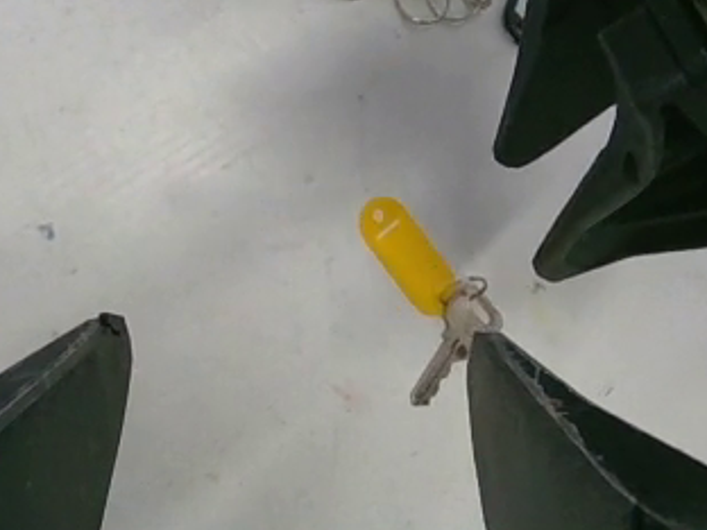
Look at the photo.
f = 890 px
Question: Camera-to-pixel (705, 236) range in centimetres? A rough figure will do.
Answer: 26 cm

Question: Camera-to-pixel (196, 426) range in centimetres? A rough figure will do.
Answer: 27 cm

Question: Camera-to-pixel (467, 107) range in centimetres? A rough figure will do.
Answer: 36 cm

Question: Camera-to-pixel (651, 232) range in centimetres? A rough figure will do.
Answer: 26 cm

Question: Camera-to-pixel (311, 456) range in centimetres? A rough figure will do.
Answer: 28 cm

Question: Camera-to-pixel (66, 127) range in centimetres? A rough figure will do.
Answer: 27 cm

